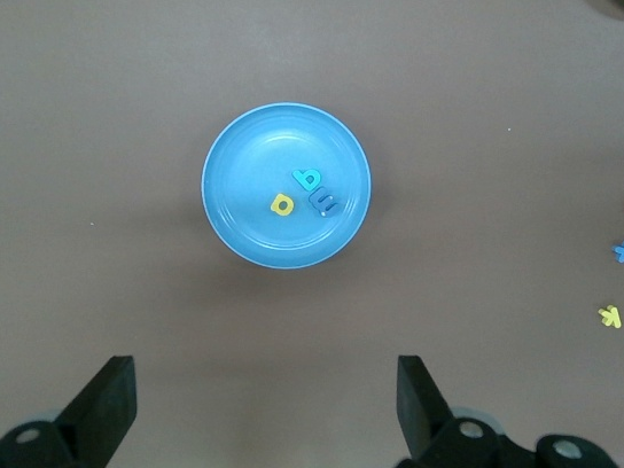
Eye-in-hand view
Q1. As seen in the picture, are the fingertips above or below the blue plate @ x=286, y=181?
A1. Below

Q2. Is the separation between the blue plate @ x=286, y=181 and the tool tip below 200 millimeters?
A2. No

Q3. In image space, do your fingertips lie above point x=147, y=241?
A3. No

